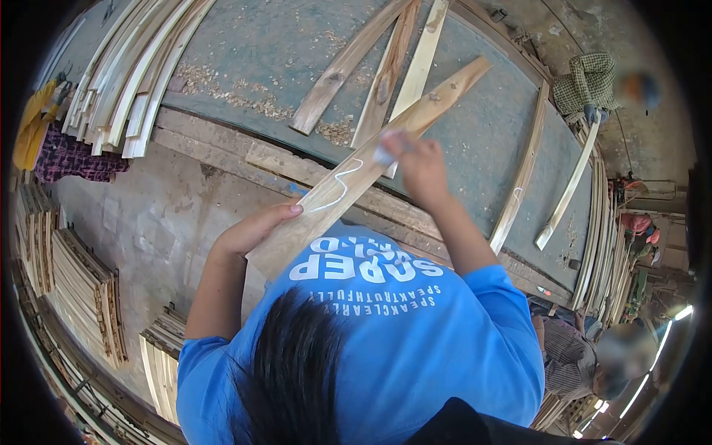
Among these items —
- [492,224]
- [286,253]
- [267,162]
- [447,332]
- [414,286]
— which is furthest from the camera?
[492,224]

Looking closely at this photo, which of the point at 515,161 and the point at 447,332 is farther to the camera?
the point at 515,161

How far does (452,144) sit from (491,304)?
0.471m

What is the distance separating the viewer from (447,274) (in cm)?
26.8

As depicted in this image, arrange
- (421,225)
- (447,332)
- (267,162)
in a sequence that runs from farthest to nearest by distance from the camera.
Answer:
1. (421,225)
2. (267,162)
3. (447,332)

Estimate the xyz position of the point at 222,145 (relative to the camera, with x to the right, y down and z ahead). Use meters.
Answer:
(-0.334, -0.192, 0.481)

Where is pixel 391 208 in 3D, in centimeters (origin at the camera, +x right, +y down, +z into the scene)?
(9.0, -3.4, 55.7)

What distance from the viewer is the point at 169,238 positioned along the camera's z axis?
1.073 meters

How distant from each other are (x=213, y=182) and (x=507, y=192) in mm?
1419

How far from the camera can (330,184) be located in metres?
0.331

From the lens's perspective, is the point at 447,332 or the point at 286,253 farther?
the point at 286,253

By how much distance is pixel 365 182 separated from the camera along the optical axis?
0.347 m

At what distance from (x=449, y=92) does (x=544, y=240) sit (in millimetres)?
688

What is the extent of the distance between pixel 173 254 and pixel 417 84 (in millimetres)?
1556

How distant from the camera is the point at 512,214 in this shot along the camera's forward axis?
601mm

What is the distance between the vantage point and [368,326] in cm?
18.6

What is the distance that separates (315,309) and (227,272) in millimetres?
165

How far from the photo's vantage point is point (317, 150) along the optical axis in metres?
0.507

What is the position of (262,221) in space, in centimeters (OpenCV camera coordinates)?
(-11.6, -0.1, 26.8)

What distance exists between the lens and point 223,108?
45.9 centimetres

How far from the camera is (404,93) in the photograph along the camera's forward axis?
0.527 meters

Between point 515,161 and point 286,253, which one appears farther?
point 515,161

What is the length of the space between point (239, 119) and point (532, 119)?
1068 millimetres
